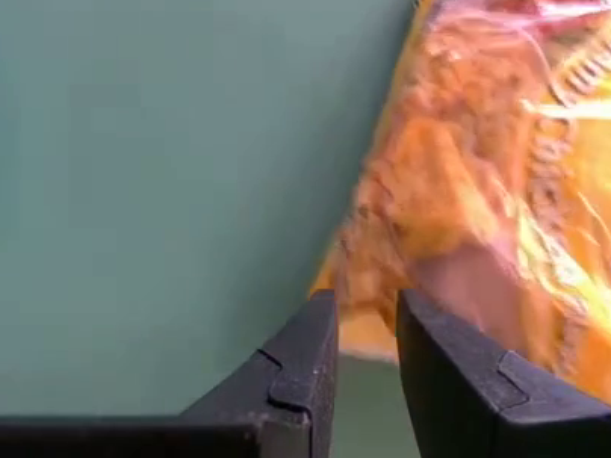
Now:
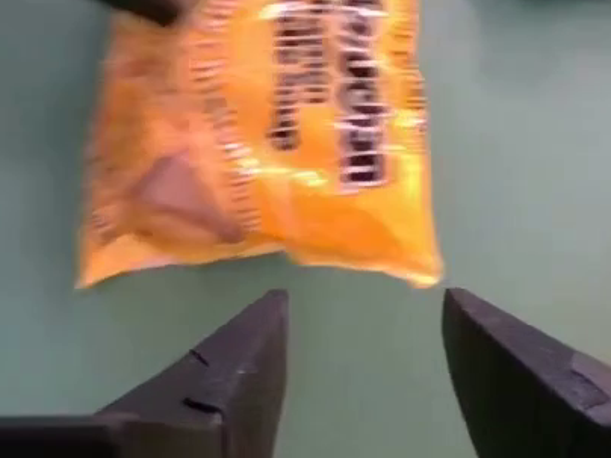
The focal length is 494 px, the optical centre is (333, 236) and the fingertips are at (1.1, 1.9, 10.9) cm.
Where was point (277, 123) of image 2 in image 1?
out of view
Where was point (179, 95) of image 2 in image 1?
[506, 168]
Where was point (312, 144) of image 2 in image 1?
out of view
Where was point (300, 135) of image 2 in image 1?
out of view
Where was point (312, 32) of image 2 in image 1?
out of view
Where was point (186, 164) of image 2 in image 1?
[499, 262]
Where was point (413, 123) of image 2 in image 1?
out of view
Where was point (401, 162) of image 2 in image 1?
out of view
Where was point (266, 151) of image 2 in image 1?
[606, 287]
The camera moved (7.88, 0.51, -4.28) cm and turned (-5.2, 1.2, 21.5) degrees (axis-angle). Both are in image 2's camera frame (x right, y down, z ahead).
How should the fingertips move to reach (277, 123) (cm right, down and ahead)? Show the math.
In image 1: out of view, so can't triangulate
Depth by eye ≈ 15.7 cm
Right of the camera = (x - centre x) * depth / focal length = (277 - 333) * 15.7 / 494 = -1.8 cm
Down from the camera = (y - centre y) * depth / focal length = (123 - 236) * 15.7 / 494 = -3.6 cm
Offset = (right, down, depth) - fingertips = (-1.8, -3.6, 15.7) - (1.1, 1.9, 10.9) = (-2.9, -5.5, 4.8) cm
Would closing now pinch that exact spot? no
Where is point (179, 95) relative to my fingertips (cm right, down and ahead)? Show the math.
In image 1: (506, 168)
Lens distortion: small
With the camera's turn undone = (506, 168) rotated by (5.2, -1.2, -21.5) degrees = (453, 65)
Parallax in x = 453 - 179 = 274 px
Pixels from centre = 453 - 333 = 120 px
Depth = (focal length * move right - pixels from centre * move ahead) / parallax = (494 * 7.88 - 120 * (-4.28)) / 274 = (3892.72 - (-513.6)) / 274 = 4406.32 / 274 = 16.1 cm
Right of the camera = (x - centre x) * depth / focal length = (179 - 333) * 16.1 / 494 = -5.0 cm
Down from the camera = (y - centre y) * depth / focal length = (95 - 236) * 16.1 / 494 = -4.6 cm
Offset = (right, down, depth) - fingertips = (-5.0, -4.6, 16.1) - (1.1, 1.9, 10.9) = (-6.1, -6.5, 5.2) cm
Would closing now pinch that exact spot? no
